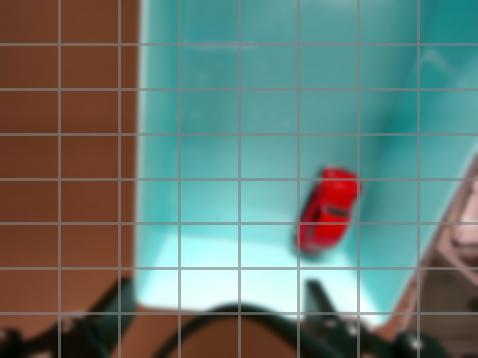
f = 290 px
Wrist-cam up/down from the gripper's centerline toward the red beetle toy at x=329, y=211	Up
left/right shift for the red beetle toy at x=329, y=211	10.4 cm to the right
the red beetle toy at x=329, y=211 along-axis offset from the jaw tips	13.5 cm
